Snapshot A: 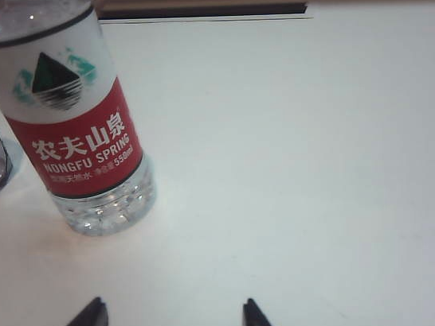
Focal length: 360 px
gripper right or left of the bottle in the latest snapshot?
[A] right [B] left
A

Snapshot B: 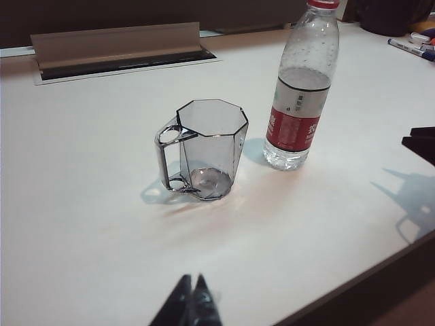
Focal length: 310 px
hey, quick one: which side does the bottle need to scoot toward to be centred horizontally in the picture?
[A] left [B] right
A

